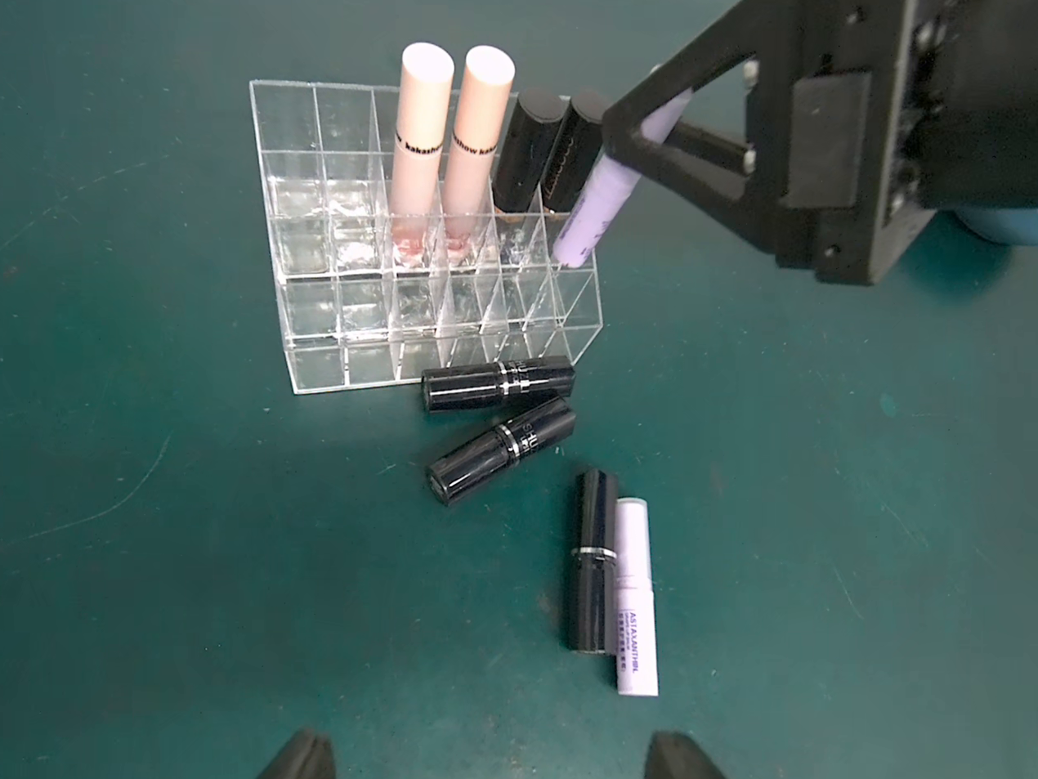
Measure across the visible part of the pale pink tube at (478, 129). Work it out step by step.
Real span ~ 8.0 cm
Opposite edges: (458, 246), (493, 47)
Apparent span = sqrt((493 - 458)**2 + (246 - 47)**2) = 202 px
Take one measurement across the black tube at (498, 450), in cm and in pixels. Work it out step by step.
Real span ~ 7.6 cm
Opposite edges: (431, 489), (570, 409)
Apparent span = sqrt((570 - 431)**2 + (489 - 409)**2) = 160 px
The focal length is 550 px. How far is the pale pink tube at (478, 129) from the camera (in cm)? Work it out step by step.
Depth = focal length * real span / apparent span = 550 * 8.0 / 202 = 21.8 cm
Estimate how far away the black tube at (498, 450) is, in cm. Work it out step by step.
Depth = focal length * real span / apparent span = 550 * 7.6 / 160 = 26.1 cm
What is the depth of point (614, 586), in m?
0.242
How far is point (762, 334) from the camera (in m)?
0.332
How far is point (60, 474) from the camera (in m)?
0.220
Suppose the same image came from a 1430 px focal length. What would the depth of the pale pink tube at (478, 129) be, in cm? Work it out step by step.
Depth = focal length * real span / apparent span = 1430 * 8.0 / 202 = 56.6 cm
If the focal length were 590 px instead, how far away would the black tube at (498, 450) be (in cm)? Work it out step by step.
Depth = focal length * real span / apparent span = 590 * 7.6 / 160 = 28.0 cm
